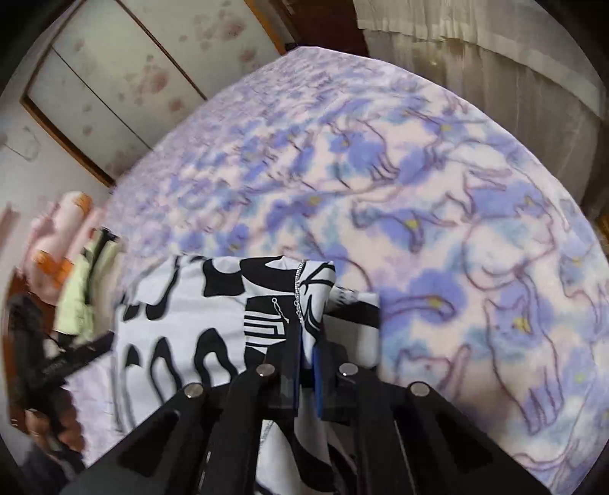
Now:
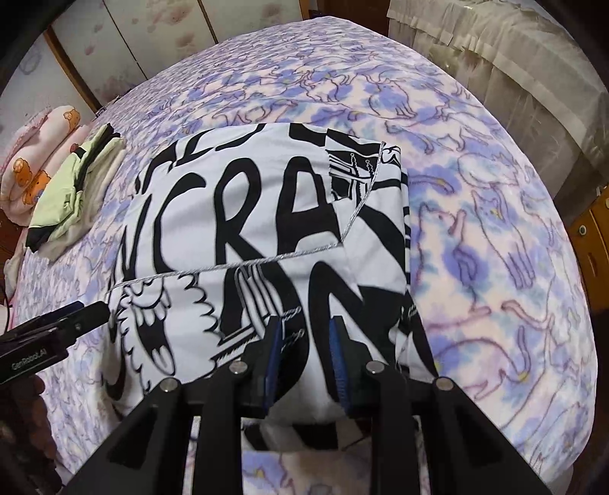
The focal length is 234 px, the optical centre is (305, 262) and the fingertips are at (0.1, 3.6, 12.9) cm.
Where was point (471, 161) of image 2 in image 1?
[483, 237]
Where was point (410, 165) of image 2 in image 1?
[388, 281]
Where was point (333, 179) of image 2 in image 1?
[247, 356]
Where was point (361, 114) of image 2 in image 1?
[322, 199]
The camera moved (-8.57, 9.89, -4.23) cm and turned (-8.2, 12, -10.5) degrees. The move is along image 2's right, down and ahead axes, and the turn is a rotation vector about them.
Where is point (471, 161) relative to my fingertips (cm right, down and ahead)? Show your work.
Match in image 1: (483, 237)
Lens distortion: too large to triangulate
Estimated depth ≈ 20.0 cm
Right of the camera ≈ 19.1 cm
Down from the camera ≈ -11.7 cm
Offset = (right, down, depth) - fingertips = (19.1, -11.7, 20.0) - (0.1, 3.6, 12.9) = (19.0, -15.3, 7.1) cm
Between the fingers? no
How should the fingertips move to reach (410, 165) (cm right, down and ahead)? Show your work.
Match in image 1: (388, 281)
Lens distortion: too large to triangulate
Estimated depth ≈ 20.7 cm
Right of the camera ≈ 10.8 cm
Down from the camera ≈ -10.0 cm
Offset = (right, down, depth) - fingertips = (10.8, -10.0, 20.7) - (0.1, 3.6, 12.9) = (10.7, -13.6, 7.8) cm
Between the fingers? no
